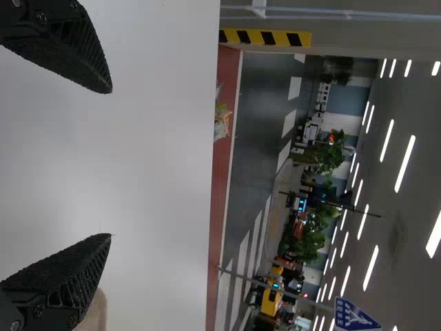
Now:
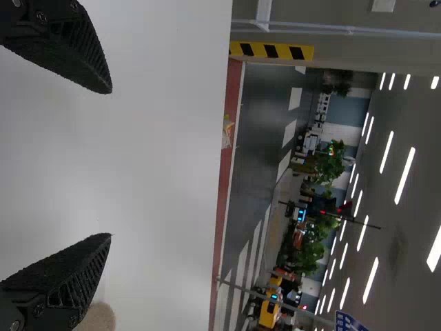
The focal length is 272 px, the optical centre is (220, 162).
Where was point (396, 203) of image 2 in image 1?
[396, 191]
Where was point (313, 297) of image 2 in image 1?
[314, 286]
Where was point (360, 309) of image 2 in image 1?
[360, 296]
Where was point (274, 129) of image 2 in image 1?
[274, 119]
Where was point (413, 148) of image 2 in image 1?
[413, 136]
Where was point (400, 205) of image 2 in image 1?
[400, 194]
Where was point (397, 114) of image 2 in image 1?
[397, 102]
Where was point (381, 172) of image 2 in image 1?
[381, 161]
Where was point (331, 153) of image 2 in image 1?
[331, 143]
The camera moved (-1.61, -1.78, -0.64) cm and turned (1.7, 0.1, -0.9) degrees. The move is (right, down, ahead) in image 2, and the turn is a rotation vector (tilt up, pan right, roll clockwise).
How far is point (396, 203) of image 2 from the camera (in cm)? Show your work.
Same point in image 1: (396, 191)
Lens distortion: small
Without the rotation = (396, 191) rotated by (-1.7, -0.1, 0.9) degrees = (395, 202)
Shift in x = 395 - 396 = -1 px, too small to triangulate
Estimated depth ≈ 560.0 cm
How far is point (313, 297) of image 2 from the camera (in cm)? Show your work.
Same point in image 1: (314, 286)
Lens distortion: small
Without the rotation = (314, 286) rotated by (-1.7, -0.1, 0.9) degrees = (313, 297)
Shift in x = 313 - 313 = 0 px, too small to triangulate
Estimated depth ≈ 1046.8 cm
